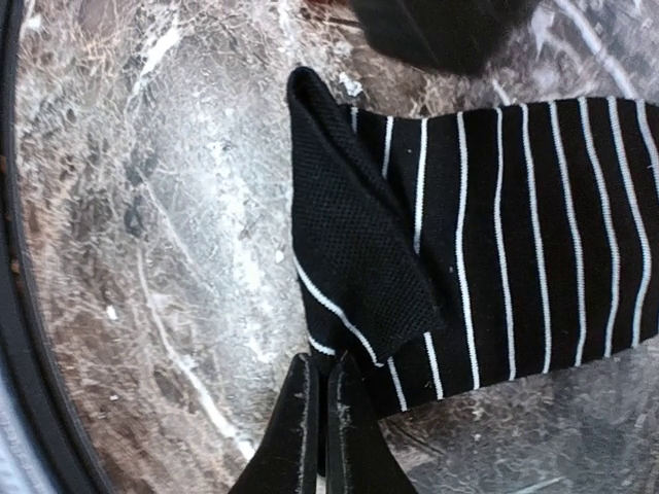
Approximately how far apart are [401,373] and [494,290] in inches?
1.32

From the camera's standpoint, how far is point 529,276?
8.3 centimetres

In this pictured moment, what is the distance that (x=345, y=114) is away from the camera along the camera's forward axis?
8.8 cm

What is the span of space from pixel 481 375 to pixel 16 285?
0.18 m

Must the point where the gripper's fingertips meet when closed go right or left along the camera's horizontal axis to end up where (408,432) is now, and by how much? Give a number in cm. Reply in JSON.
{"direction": "right", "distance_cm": 2.5}

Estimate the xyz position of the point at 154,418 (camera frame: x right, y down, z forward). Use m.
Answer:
(-0.058, 0.060, 0.106)

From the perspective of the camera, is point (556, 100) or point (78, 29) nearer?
point (556, 100)

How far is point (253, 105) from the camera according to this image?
0.307ft

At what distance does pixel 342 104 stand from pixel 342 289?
0.160 feet

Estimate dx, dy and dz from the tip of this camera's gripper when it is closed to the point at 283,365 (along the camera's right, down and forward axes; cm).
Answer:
(-1.1, 0.4, 1.7)

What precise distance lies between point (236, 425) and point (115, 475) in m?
0.07

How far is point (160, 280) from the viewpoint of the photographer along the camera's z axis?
3.98 inches

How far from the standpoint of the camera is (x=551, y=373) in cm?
8.6

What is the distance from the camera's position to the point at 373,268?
83 mm

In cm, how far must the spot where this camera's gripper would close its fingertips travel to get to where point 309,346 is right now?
1.0

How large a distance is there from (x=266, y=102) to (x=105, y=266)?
0.246 ft

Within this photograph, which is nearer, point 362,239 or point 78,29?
point 362,239

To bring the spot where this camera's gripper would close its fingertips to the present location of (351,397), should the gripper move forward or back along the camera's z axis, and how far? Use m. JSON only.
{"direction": "back", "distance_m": 0.021}

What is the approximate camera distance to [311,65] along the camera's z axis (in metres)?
0.09

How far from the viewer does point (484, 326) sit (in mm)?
87

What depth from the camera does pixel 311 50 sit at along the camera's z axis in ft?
0.30

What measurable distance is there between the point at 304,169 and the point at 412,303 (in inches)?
1.65

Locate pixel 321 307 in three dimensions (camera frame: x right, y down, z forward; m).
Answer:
(0.001, 0.015, 0.086)

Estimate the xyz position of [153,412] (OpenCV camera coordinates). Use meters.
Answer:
(-0.058, 0.058, 0.105)
